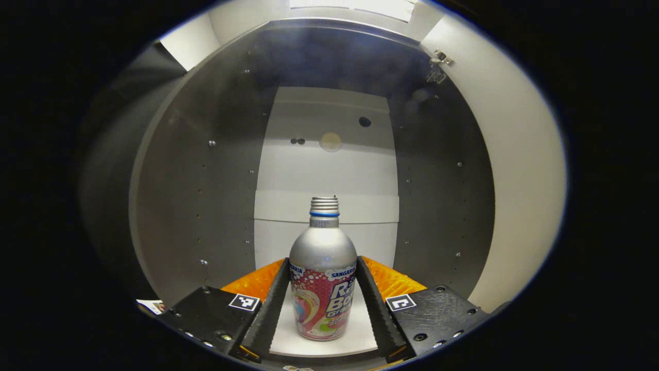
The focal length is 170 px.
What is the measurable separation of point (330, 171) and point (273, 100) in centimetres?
27.4

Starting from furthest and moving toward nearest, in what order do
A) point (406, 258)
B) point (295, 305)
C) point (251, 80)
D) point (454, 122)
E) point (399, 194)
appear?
point (399, 194)
point (406, 258)
point (251, 80)
point (454, 122)
point (295, 305)

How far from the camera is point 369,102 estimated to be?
401 mm

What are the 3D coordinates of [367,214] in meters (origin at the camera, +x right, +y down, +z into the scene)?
(0.082, 0.065, 0.332)

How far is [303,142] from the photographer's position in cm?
35.2

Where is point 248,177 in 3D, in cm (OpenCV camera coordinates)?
(-14.9, -2.0, 28.5)

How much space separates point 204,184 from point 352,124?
350 mm

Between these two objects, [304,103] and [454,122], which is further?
[304,103]

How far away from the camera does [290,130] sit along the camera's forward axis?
355 millimetres

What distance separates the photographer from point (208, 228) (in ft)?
0.512

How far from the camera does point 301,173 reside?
336mm

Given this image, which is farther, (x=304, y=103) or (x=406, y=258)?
(x=304, y=103)

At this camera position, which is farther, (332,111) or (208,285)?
(332,111)

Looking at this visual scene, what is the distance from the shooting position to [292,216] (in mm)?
311

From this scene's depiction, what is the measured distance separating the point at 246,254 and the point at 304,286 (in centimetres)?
21.5

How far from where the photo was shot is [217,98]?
14.1 centimetres

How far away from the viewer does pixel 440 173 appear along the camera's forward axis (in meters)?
0.221

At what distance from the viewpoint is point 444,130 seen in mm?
204

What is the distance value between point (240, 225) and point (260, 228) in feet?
0.202

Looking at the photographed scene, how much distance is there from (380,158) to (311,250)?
1.041 feet

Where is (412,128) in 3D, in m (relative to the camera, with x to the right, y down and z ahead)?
(0.180, -0.141, 0.300)

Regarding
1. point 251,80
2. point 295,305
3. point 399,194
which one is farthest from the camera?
point 399,194

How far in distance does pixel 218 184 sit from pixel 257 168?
0.469 feet
